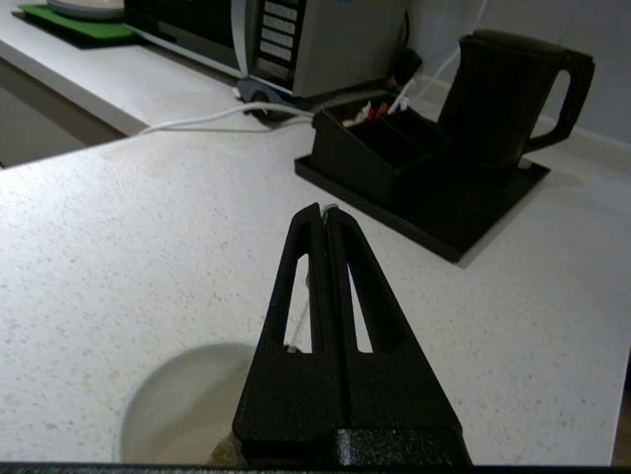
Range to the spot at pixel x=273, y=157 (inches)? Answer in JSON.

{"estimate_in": 23.5}

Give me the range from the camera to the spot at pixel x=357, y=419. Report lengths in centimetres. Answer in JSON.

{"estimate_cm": 6.8}

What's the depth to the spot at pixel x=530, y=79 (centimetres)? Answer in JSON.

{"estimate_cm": 57.2}

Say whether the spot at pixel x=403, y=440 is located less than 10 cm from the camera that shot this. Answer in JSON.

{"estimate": true}

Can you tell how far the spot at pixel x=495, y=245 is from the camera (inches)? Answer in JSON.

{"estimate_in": 20.6}

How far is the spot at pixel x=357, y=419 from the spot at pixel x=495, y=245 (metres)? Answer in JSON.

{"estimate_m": 0.499}

